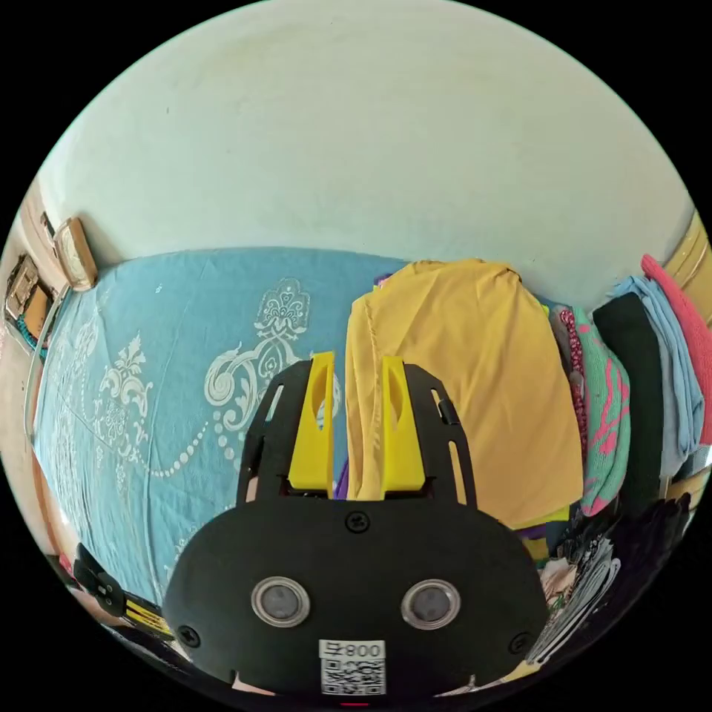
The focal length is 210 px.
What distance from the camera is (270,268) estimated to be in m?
0.386

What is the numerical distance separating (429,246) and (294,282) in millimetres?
295

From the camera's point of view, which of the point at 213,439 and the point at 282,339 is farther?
the point at 282,339

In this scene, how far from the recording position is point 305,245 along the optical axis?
1.376 feet

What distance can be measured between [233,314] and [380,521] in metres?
0.391

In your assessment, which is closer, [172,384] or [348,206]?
[172,384]

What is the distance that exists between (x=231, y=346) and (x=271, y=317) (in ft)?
0.277

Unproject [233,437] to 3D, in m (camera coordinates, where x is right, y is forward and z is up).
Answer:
(-0.178, 0.253, -0.109)

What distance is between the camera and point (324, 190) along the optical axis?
313 mm

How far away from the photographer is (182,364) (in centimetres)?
28.8

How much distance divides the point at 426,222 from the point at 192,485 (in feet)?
2.014

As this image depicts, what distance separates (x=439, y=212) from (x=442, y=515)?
1.502 ft

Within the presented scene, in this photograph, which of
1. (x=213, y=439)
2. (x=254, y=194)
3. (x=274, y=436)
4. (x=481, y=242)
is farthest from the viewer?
(x=481, y=242)

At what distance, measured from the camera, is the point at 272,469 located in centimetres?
6.0

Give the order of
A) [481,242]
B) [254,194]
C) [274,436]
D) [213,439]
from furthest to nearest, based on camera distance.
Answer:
[481,242] > [254,194] > [213,439] > [274,436]

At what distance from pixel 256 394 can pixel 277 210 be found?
14.36 inches

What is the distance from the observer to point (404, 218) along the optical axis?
352 millimetres

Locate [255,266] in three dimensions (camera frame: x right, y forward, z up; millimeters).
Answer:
(-220, 385, 200)

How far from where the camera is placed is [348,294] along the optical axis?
1.221 feet

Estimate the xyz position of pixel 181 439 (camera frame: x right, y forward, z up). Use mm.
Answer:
(-277, 240, -122)

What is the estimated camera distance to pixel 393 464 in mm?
64

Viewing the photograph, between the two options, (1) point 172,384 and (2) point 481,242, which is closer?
(1) point 172,384

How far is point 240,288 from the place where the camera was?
0.358 m
